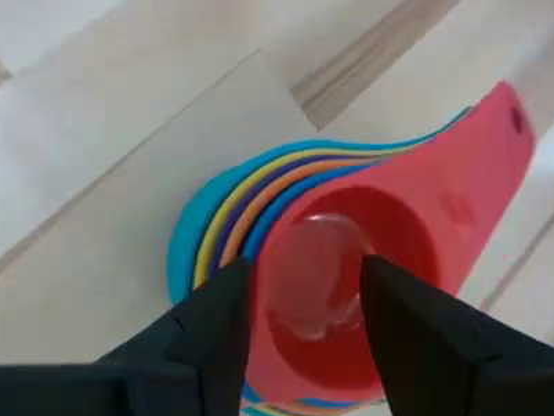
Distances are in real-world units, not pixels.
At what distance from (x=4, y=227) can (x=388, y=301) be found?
5.03 inches

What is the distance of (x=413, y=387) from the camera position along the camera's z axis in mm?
78

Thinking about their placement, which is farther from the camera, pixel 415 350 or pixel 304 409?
pixel 304 409

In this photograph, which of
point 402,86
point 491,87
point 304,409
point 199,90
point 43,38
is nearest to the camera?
point 304,409

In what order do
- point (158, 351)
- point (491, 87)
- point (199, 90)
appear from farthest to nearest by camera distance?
point (491, 87) → point (199, 90) → point (158, 351)

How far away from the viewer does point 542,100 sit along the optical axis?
257 millimetres

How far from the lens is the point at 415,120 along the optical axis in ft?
0.72

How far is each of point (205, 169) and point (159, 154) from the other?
0.02 meters

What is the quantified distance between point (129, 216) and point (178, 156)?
0.096 feet

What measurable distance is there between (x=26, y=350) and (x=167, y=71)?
11.1 cm

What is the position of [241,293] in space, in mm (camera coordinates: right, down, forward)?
(-7, 16, 85)

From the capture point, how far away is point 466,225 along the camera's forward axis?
5.47 inches

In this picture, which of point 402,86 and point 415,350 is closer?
point 415,350

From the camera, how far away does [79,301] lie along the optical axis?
0.514ft

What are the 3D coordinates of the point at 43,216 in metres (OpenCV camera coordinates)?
(-0.081, 0.003, 0.151)

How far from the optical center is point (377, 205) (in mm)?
131

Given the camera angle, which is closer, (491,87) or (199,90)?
(199,90)

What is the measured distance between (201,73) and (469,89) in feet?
0.47

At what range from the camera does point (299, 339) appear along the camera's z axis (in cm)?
13.0

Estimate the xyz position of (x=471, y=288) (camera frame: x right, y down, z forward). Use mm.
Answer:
(101, 42, 236)

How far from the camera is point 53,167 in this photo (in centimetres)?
15.2

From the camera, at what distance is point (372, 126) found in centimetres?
20.8
